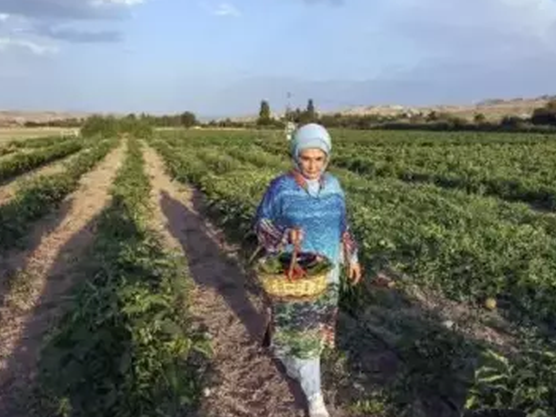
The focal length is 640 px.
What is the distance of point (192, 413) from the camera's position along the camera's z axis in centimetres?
427

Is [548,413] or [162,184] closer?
[548,413]

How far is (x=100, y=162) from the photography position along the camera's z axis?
30.8 metres

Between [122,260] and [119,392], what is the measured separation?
205 centimetres

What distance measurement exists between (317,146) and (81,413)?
88.2 inches

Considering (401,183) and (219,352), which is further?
(401,183)

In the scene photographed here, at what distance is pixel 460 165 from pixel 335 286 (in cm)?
1927

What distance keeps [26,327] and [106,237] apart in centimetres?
225

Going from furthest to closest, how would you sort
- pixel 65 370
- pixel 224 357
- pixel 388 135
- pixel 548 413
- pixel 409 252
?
pixel 388 135 → pixel 409 252 → pixel 224 357 → pixel 65 370 → pixel 548 413

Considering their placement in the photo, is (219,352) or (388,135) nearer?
(219,352)

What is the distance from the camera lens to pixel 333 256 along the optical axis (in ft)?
14.3

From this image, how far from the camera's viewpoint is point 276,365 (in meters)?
5.06

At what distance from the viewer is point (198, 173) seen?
19.5 meters

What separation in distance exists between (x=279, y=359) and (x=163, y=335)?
36.7 inches

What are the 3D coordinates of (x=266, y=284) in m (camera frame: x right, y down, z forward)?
(-0.07, 0.50, 4.16)

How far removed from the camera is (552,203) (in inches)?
568

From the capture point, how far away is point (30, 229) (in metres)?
11.7

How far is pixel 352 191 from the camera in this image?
1513 cm

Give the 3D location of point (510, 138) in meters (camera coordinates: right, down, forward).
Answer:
(17.45, -5.22, 47.15)

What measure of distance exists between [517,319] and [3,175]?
1972 cm

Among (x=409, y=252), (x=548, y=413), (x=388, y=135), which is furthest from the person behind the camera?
(x=388, y=135)

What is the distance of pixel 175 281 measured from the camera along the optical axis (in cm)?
600

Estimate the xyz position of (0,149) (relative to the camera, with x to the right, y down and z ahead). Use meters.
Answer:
(-15.03, -3.18, 35.19)
